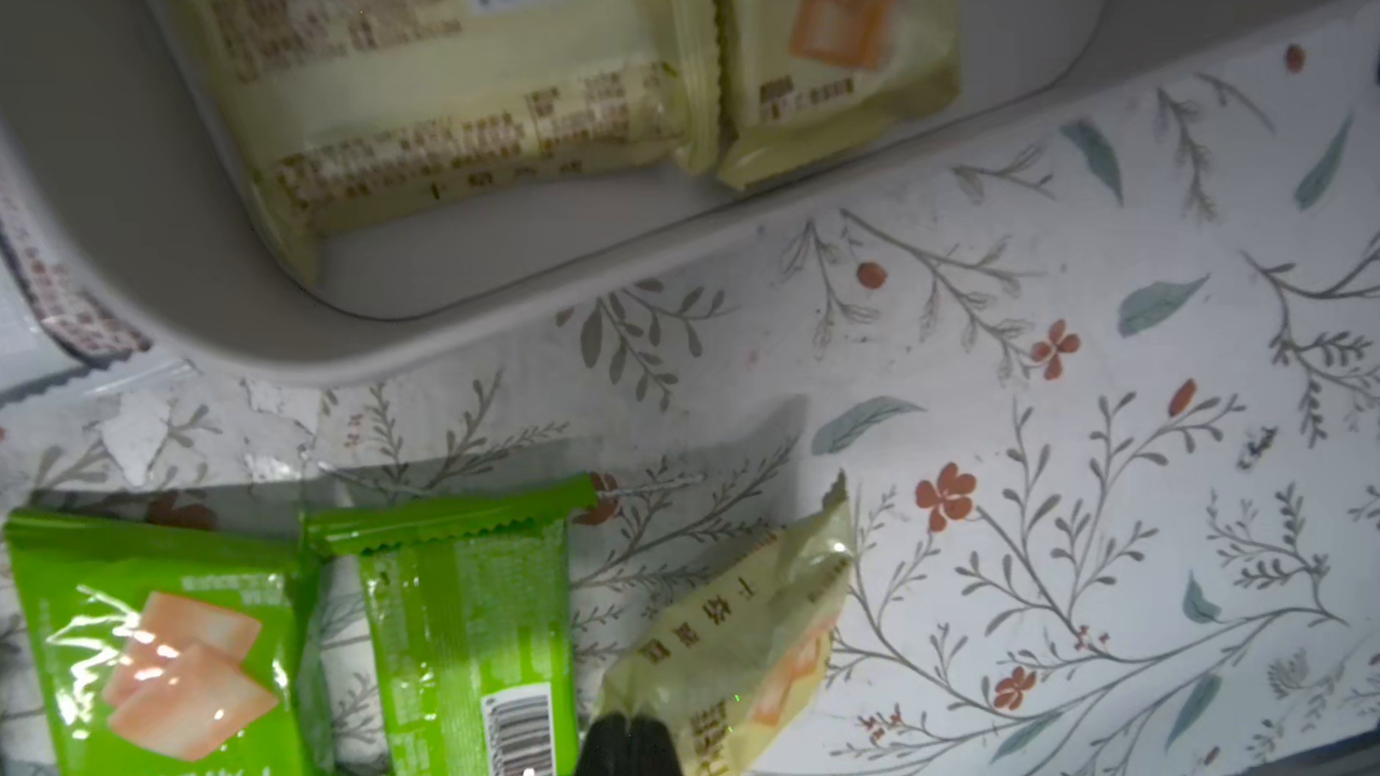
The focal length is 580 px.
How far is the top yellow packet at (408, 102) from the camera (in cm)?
8.8
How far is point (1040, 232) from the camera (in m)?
0.145
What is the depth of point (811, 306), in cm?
13.4
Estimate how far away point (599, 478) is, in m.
0.132
